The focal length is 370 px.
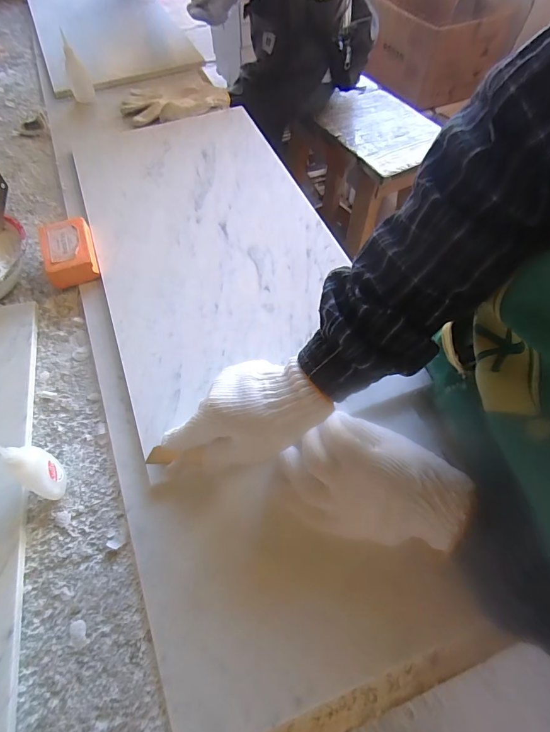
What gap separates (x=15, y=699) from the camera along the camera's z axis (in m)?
0.260

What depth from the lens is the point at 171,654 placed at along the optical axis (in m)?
0.274

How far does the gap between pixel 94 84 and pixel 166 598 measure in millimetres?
874

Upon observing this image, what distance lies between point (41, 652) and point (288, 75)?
1209 millimetres

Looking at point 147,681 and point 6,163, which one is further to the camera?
point 6,163

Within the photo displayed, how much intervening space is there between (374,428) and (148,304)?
0.291 metres

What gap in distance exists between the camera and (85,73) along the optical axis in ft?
2.263

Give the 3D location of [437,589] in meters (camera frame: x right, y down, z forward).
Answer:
(0.136, 0.189, 0.309)

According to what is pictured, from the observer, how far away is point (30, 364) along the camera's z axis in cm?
41.3

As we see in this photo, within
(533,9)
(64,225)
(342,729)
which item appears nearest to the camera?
(342,729)

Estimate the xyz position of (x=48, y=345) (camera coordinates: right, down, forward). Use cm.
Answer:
(-27.2, -2.3, 43.5)

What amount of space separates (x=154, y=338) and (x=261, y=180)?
31.5cm

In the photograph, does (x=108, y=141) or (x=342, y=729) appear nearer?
(x=342, y=729)

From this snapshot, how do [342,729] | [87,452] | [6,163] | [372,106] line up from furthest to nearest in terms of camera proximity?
1. [372,106]
2. [6,163]
3. [87,452]
4. [342,729]

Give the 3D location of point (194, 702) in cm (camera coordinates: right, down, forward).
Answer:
(-5.9, 25.0, 25.7)

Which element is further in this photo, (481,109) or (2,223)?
(2,223)

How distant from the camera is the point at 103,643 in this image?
0.284 meters

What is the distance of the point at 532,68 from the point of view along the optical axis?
19.5 centimetres

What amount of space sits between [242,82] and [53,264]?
80.6 centimetres

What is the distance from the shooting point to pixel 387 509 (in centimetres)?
29.5

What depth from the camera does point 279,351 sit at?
41.0 centimetres

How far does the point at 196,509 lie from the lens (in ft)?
1.108

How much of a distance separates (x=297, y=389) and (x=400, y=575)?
0.614 feet
